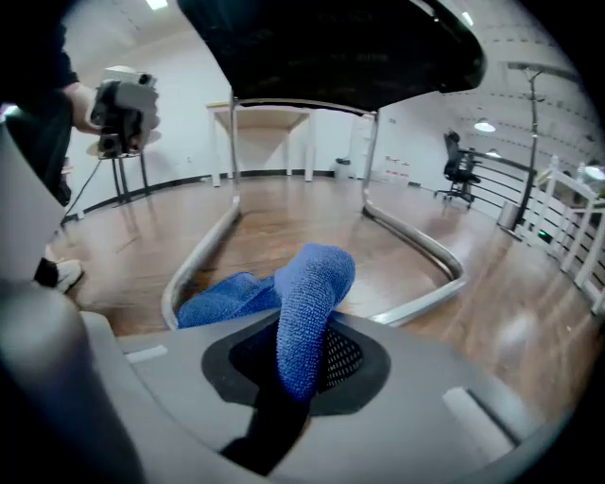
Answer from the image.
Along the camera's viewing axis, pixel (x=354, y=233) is 36 cm out.
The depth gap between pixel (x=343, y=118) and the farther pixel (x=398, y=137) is 44 cm.
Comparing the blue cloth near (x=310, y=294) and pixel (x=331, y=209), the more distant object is pixel (x=331, y=209).
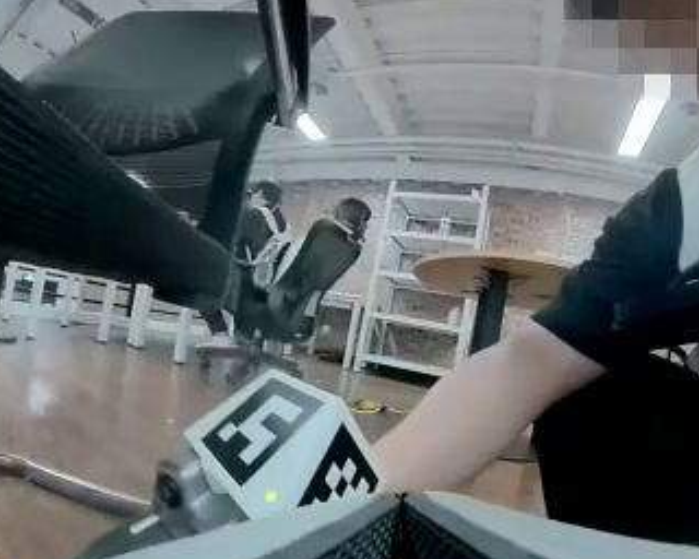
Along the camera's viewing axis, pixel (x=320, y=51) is 305 cm out.
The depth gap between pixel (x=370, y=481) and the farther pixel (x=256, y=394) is 2 cm.
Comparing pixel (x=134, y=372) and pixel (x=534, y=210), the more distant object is pixel (x=534, y=210).
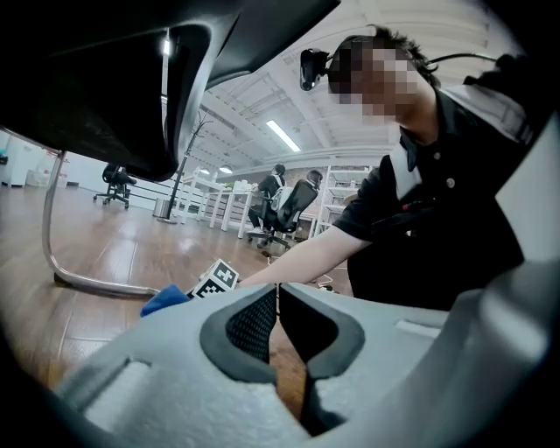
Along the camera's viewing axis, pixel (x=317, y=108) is 234 cm out.
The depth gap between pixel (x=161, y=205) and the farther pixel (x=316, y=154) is 197 cm.
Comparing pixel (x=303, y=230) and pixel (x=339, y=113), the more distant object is pixel (x=303, y=230).
